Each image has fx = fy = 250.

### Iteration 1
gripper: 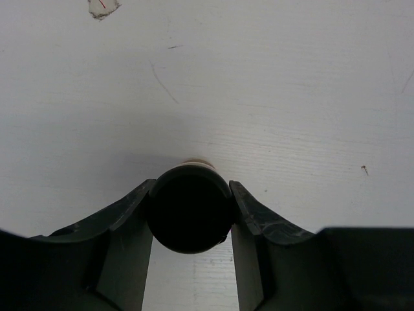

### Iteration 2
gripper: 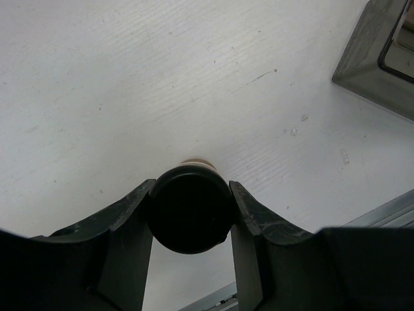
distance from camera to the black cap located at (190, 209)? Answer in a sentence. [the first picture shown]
Relative to the camera, the black cap located at (190, 209) sits at a depth of 111 millimetres.
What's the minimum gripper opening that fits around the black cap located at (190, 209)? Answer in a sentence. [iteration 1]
From the image, the width of the black cap located at (190, 209) is estimated at 39 millimetres.
